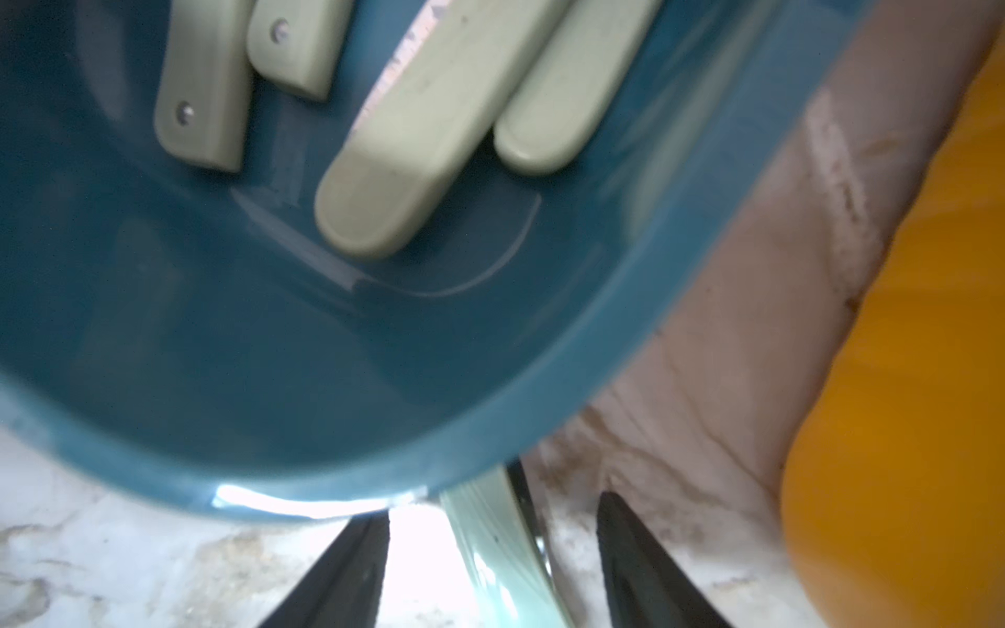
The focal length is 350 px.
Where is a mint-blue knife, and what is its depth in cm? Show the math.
Pixel: (489, 548)
Edges: (467, 569), (544, 544)
Span in pixels = √((544 − 467)² + (569 − 544)²) = 81 px
Real span ≈ 2.3 cm
Depth = focal length × real span / span in pixels = 350 × 2.3 / 81 = 9.9 cm
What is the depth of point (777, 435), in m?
0.092
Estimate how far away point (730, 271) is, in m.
0.091
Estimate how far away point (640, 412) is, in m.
0.096
